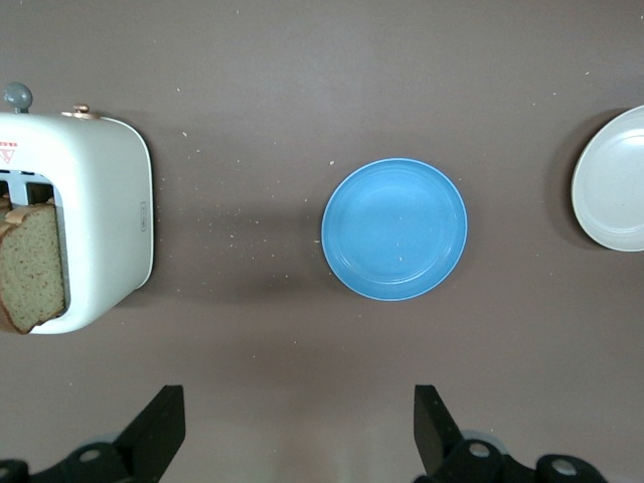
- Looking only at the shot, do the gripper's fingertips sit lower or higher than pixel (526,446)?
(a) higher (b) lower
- a
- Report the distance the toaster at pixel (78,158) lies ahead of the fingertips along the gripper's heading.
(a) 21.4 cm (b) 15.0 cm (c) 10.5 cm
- a
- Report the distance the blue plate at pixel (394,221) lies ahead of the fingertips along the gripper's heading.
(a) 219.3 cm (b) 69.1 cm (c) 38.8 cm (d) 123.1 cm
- c
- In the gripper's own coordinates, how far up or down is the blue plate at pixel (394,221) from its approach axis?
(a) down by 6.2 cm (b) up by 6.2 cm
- b
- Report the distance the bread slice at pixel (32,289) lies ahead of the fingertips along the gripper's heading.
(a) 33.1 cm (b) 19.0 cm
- b
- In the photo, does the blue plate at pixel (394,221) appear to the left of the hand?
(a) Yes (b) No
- b
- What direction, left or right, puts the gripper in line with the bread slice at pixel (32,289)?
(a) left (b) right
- a
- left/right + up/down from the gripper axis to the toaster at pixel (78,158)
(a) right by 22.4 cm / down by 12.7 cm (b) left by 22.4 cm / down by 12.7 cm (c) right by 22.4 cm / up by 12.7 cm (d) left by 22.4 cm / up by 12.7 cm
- d
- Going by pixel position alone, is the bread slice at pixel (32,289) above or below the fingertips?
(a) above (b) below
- a
